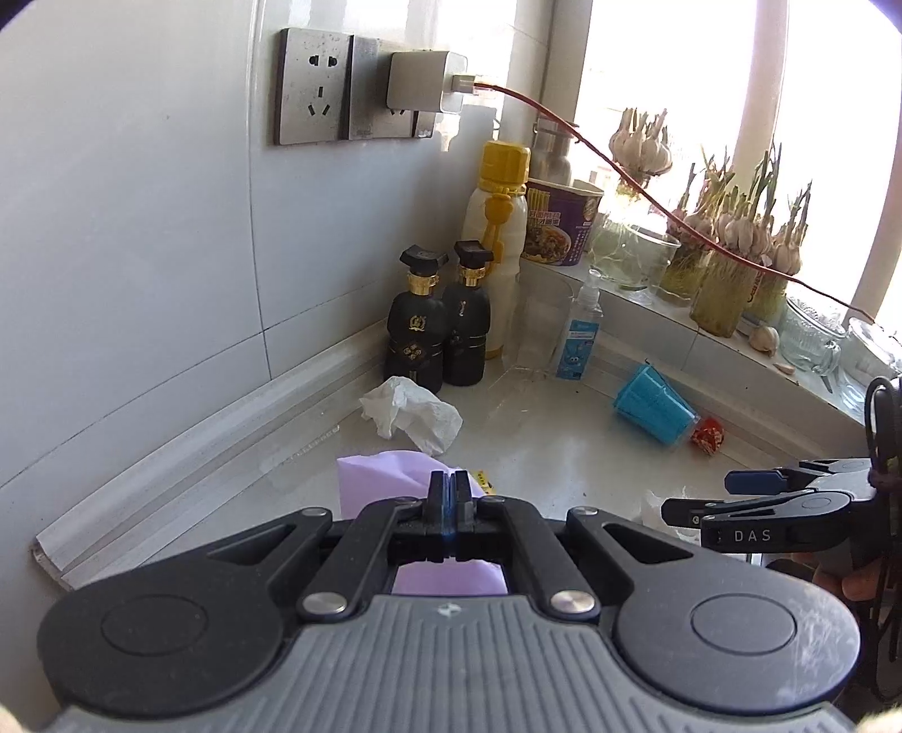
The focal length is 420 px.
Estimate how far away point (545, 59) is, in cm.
44.9
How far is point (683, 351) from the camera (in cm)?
43.1
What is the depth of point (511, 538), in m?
0.082
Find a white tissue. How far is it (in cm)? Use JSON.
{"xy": [399, 403], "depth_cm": 34.7}
